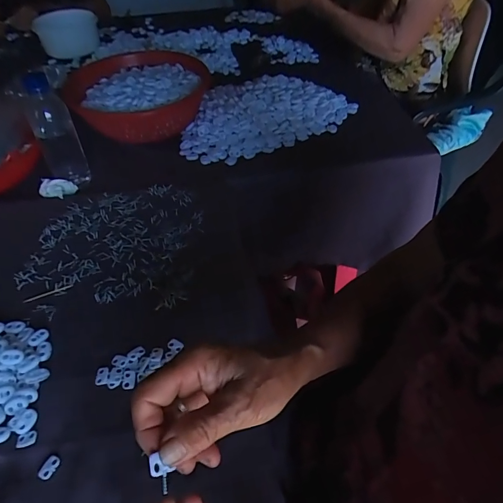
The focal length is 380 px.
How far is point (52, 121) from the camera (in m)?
0.54
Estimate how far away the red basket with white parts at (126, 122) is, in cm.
69.9
